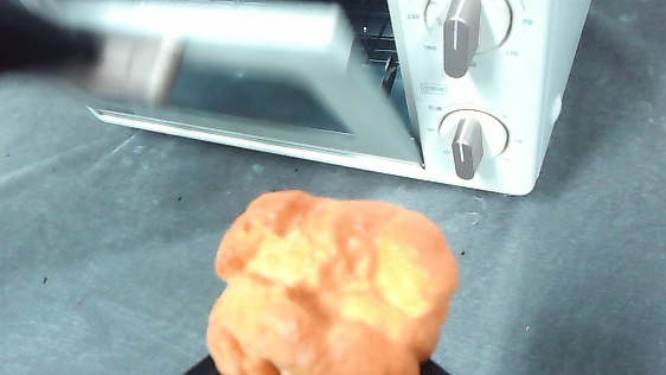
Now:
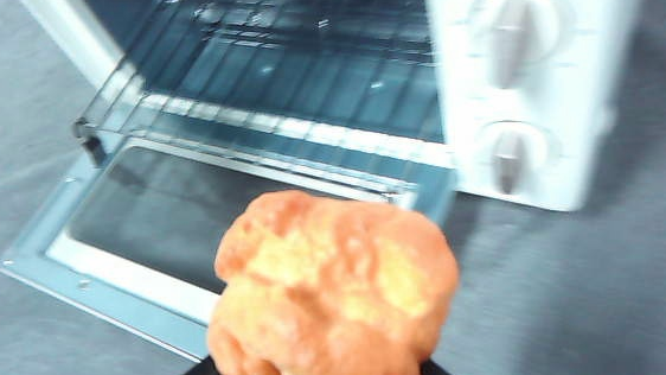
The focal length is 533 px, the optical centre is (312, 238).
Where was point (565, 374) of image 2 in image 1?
[529, 349]
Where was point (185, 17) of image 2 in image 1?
hidden
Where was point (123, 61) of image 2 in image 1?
hidden
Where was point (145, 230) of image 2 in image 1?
[124, 232]
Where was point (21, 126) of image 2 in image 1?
out of view
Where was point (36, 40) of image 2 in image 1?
hidden
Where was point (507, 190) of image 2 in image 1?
[468, 176]
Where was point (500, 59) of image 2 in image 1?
[453, 49]
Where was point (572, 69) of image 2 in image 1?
[520, 57]
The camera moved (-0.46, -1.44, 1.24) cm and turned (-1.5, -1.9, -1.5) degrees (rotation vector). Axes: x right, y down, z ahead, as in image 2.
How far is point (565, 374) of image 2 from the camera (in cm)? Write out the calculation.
Same point in image 1: (529, 349)
Lens distortion: small
Corrected for the turn = (529, 349) rotated by (1.5, 1.9, 1.5) degrees = (546, 342)
Shift in y = 342 - 374 = -32 px
Pixels from centre = 342 - 238 = 104 px
Depth = (focal length * move down - pixels from centre * move ahead) / shift = (533 * (-1.44) - 104 * 1.24) / (-32) = (-767.52 - 128.96) / (-32) = -896.48 / (-32) = 28.0 cm
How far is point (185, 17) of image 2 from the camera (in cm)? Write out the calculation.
Same point in image 1: hidden, so can't triangulate
Depth: about 45.6 cm
